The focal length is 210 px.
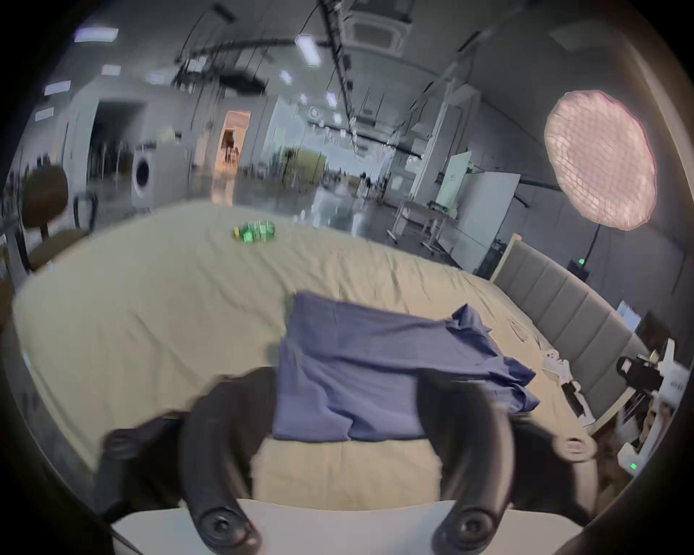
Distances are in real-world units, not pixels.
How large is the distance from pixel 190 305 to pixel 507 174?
3.68 m

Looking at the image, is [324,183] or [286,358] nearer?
[286,358]

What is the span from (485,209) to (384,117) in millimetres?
6034

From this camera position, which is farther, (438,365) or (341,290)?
(341,290)

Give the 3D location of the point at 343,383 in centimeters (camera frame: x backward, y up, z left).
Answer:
(-30.0, -16.7, 0.5)

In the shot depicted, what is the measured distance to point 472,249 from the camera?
9.511 ft

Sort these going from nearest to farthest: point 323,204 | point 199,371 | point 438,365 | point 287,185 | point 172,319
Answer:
point 199,371
point 172,319
point 438,365
point 323,204
point 287,185

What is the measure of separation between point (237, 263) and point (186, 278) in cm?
15.4

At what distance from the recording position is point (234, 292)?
1.330 ft

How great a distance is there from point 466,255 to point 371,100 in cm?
685.3

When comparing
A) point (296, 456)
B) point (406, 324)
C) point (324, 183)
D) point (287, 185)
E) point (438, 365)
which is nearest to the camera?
point (296, 456)

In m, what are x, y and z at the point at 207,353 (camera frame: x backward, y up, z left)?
(-0.261, -0.117, 0.220)

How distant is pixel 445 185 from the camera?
3895mm

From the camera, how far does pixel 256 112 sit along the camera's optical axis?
485.4cm

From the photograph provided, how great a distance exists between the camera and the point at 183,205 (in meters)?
0.81

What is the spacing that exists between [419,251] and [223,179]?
16.905 feet

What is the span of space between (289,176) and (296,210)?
2652 mm

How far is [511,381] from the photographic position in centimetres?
37.4

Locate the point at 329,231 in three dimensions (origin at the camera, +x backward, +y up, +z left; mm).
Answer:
(-1010, 236, 87)

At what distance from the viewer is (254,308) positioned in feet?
1.28

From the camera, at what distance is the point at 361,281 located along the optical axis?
637 millimetres

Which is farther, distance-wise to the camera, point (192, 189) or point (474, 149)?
point (474, 149)

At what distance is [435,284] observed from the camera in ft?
2.69
